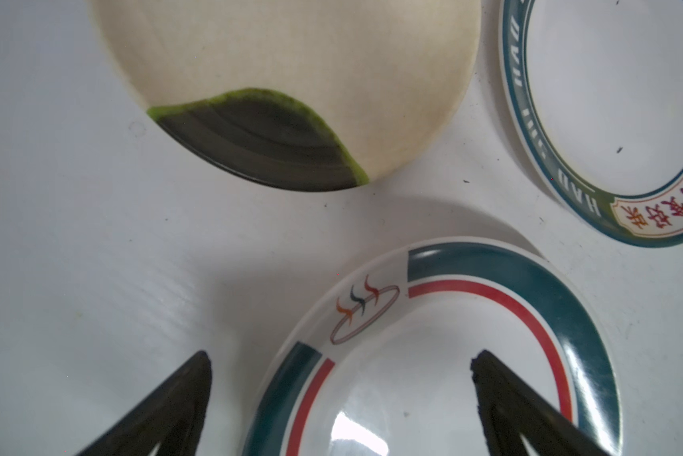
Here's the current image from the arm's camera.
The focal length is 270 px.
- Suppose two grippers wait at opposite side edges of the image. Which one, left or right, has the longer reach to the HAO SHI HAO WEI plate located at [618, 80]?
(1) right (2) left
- 2
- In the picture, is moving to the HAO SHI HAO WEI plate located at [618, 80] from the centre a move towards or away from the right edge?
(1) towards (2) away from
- 1
